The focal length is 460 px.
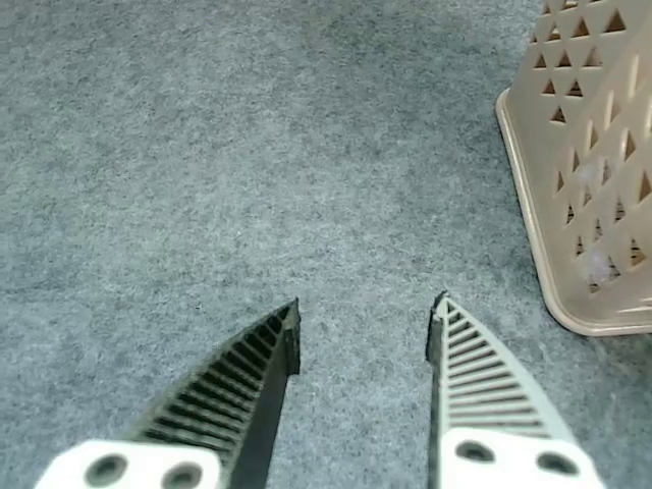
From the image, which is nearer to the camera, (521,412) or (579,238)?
(521,412)

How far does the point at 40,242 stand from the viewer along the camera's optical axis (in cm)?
24.0

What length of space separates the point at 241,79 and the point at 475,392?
24.3 centimetres

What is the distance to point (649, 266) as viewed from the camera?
0.152 m

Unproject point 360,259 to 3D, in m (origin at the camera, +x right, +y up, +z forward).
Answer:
(0.017, -0.008, 0.227)

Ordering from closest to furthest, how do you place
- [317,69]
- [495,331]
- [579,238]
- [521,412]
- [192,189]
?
1. [521,412]
2. [579,238]
3. [495,331]
4. [192,189]
5. [317,69]

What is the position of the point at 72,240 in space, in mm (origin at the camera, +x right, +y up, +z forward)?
(-131, 1, 239)

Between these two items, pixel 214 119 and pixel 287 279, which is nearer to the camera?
pixel 287 279

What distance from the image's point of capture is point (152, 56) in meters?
0.292

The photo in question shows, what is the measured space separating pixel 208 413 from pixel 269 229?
15.4 centimetres

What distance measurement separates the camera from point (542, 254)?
0.211 metres

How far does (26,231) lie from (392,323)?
0.641ft

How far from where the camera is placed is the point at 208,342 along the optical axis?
0.213 metres

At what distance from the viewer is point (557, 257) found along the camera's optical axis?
0.672 feet

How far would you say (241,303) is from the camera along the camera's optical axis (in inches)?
8.68

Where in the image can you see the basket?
(587, 204)

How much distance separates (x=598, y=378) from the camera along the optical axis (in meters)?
0.199

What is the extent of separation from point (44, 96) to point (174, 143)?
94 millimetres
